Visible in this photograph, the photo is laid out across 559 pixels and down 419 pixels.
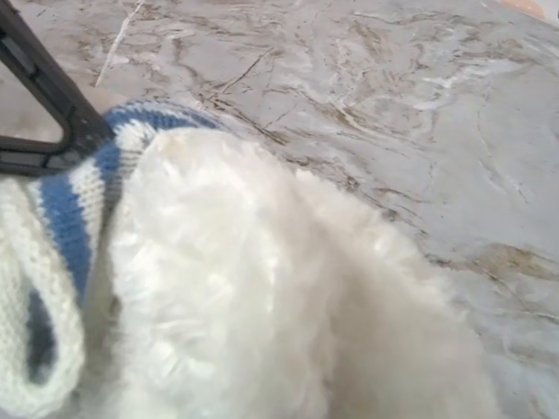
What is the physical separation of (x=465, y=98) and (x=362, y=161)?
0.135 m

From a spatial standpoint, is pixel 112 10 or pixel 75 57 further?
pixel 112 10

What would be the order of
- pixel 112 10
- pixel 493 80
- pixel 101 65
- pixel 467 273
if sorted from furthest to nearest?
pixel 112 10, pixel 493 80, pixel 101 65, pixel 467 273

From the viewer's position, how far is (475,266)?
0.327m

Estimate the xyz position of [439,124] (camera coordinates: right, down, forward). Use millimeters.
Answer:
(132, -69, 419)

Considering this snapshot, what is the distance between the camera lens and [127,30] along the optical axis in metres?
0.480

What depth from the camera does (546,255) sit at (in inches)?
13.34

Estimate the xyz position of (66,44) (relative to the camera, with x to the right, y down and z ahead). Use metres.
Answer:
(-0.211, -0.153, 0.452)

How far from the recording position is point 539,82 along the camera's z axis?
0.475 meters

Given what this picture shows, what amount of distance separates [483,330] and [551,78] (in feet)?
0.961

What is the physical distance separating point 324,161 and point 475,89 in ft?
0.588

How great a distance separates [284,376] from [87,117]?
0.321ft

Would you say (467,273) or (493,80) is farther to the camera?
(493,80)

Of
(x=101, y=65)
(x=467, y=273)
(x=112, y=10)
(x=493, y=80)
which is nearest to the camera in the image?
(x=467, y=273)

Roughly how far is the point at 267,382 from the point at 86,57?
1.453 feet

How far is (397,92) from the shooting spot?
44.4 centimetres

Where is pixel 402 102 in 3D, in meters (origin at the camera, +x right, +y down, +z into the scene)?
(0.106, -0.090, 0.434)

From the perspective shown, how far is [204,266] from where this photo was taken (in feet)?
0.261

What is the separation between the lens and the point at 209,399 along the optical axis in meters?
0.073

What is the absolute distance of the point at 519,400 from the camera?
0.905ft

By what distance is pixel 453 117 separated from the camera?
427 millimetres

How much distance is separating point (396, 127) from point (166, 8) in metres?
0.287

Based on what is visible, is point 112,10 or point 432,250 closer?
point 432,250
